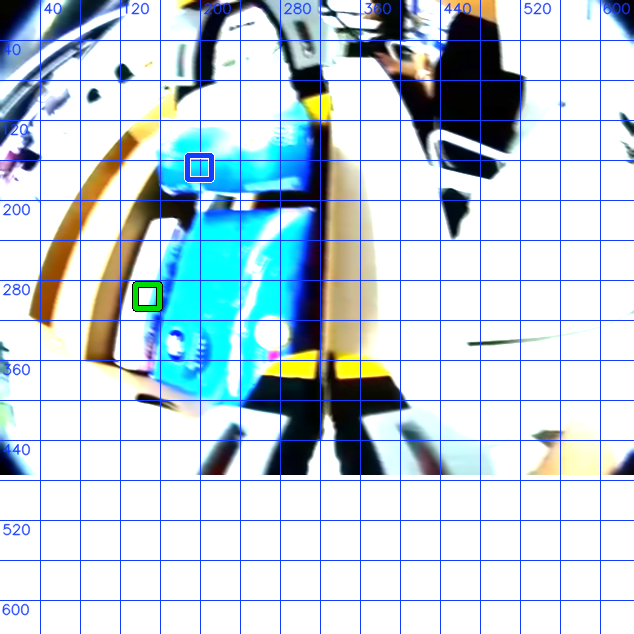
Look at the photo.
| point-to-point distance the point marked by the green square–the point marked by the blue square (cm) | 9.4 |
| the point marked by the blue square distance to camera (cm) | 12.3 |
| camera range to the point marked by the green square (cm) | 12.7 |
